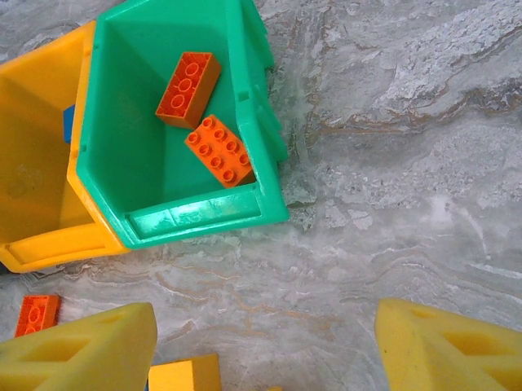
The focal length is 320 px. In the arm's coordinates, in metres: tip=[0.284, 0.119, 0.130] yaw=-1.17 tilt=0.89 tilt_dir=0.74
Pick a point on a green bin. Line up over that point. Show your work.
Green bin: at (196, 216)
Where the gripper would land: (338, 318)
Error right in the picture ≈ -0.077 m
Error up in the picture ≈ 0.063 m
Picture right, in the arm's axes = (cos(yaw), sin(yaw)) = (cos(-1.17), sin(-1.17)) = (0.390, -0.921)
Picture up, in the arm's axes = (-sin(yaw), cos(yaw)) = (0.921, 0.390)
Move = error right × picture right + error up × picture up = -0.077 × (0.390, -0.921) + 0.063 × (0.921, 0.390) = (0.028, 0.095) m
New position = tip + move = (0.284, 0.119) + (0.028, 0.095) = (0.312, 0.214) m
Length of the move = √(0.028² + 0.095²) = 0.099 m
Lined up already (within 0.02 m)? 0.099 ≥ 0.02, so no
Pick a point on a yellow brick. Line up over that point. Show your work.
Yellow brick: at (183, 375)
Where the gripper would land: (338, 318)
Error right in the picture ≈ -0.086 m
Error up in the picture ≈ -0.030 m
Picture right, in the arm's axes = (cos(yaw), sin(yaw)) = (cos(-1.17), sin(-1.17)) = (0.390, -0.921)
Picture up, in the arm's axes = (-sin(yaw), cos(yaw)) = (0.921, 0.390)
Move = error right × picture right + error up × picture up = -0.086 × (0.390, -0.921) + (-0.030) × (0.921, 0.390) = (-0.061, 0.068) m
New position = tip + move = (0.284, 0.119) + (-0.061, 0.068) = (0.223, 0.187) m
Length of the move = √((-0.061)² + 0.068²) = 0.091 m
Lined up already (within 0.02 m)? 0.091 ≥ 0.02, so no
